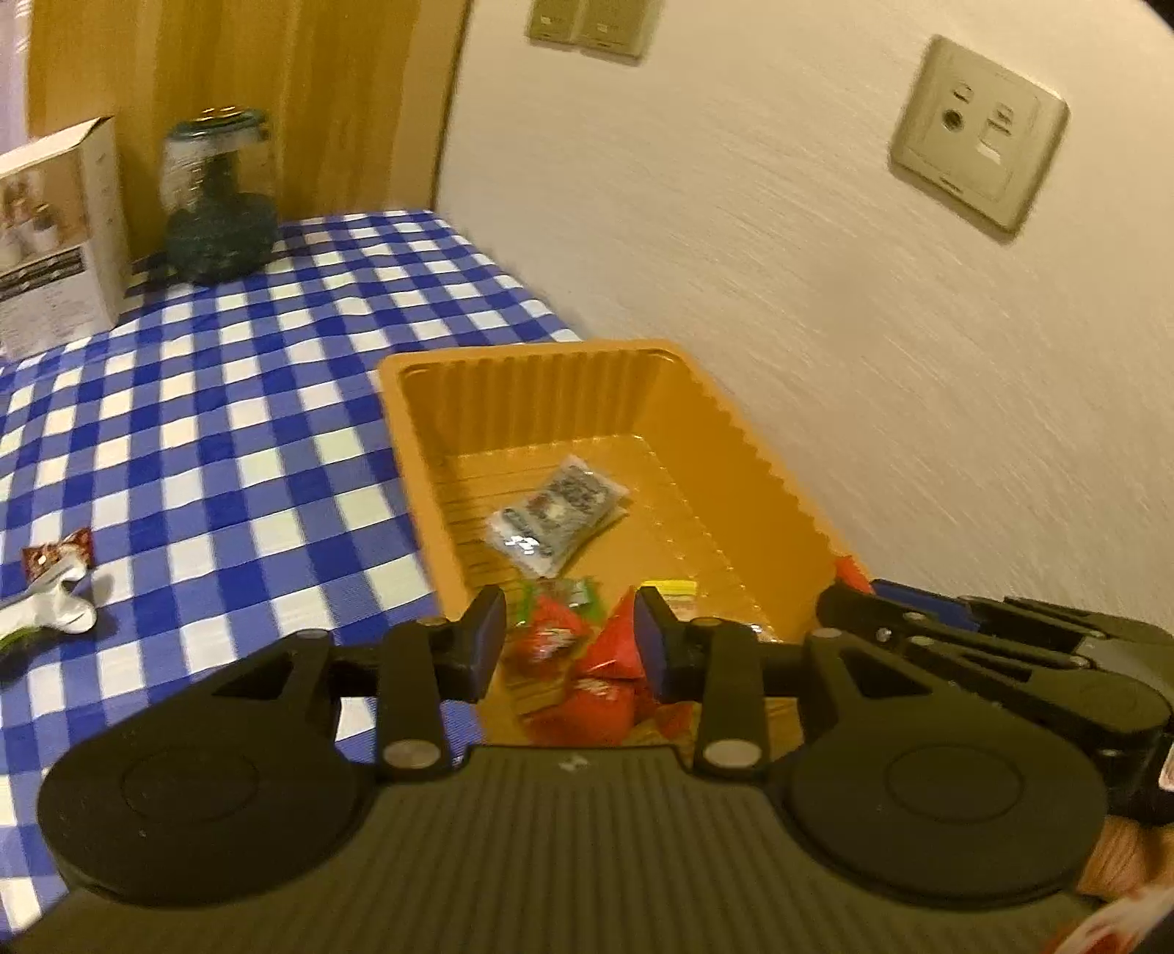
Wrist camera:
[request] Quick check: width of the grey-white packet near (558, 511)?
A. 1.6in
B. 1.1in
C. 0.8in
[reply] A. 1.6in
